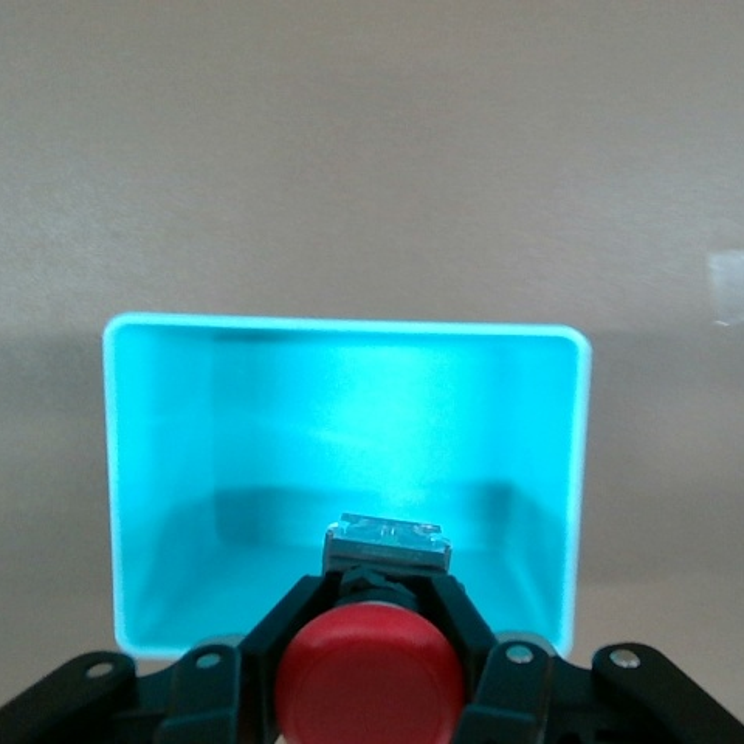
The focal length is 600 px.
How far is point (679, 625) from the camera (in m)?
0.274
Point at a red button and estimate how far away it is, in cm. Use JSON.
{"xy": [369, 676], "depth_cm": 10.0}
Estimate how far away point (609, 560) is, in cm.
27.0
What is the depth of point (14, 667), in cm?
27.1
